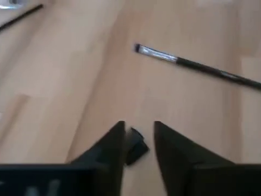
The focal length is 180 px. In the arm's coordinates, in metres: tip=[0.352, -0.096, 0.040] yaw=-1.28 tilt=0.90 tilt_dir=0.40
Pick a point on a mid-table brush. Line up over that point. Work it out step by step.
Mid-table brush: pixel (204, 67)
Going straight down, the gripper lands at: (144, 150)
Error right in the picture ≈ 0.067 m
Error up in the picture ≈ 0.079 m
Picture right, in the arm's axes = (cos(yaw), sin(yaw)) = (cos(-1.28), sin(-1.28)) = (0.287, -0.958)
Picture up, in the arm's axes = (-sin(yaw), cos(yaw)) = (0.958, 0.287)
Move = error right · picture right + error up · picture up = 0.067 · (0.287, -0.958) + 0.079 · (0.958, 0.287) = (0.095, -0.042) m
New position = tip + move = (0.352, -0.096) + (0.095, -0.042) = (0.447, -0.138) m
Length of the move = √(0.095² + (-0.042)²) = 0.104 m
Lined up before the move (within 0.02 m)? 0.104 ≥ 0.02, so no
